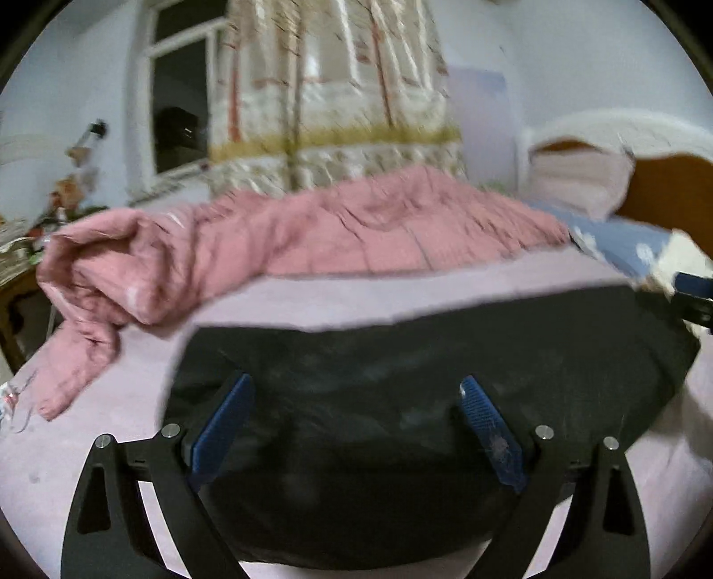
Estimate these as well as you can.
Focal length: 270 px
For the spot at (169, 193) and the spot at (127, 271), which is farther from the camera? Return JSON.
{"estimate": "spot at (169, 193)"}
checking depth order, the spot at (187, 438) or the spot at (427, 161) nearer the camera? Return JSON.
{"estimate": "spot at (187, 438)"}
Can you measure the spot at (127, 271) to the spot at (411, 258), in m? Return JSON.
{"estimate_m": 0.534}
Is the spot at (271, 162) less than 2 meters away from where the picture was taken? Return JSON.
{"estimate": true}
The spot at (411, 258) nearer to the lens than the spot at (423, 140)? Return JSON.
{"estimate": true}
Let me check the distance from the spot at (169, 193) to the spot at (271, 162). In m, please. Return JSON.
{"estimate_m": 0.616}
